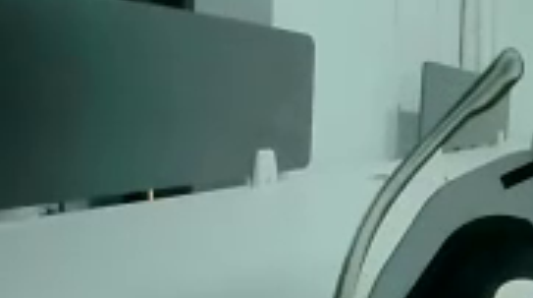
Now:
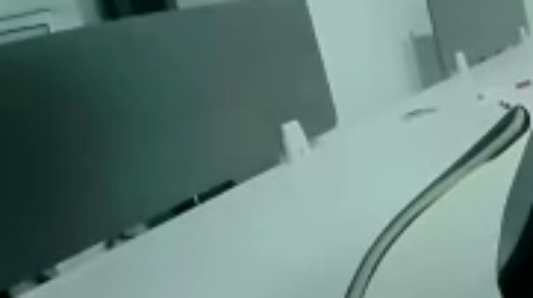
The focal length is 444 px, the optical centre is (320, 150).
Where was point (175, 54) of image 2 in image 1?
[177, 51]
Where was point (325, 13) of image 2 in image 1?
[327, 61]
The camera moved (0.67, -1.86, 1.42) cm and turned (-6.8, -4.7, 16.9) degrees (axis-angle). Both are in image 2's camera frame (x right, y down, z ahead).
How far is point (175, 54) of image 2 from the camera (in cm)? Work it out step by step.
Same point in image 1: (177, 51)
Lens distortion: too large to triangulate
Estimated depth ≈ 57.2 cm
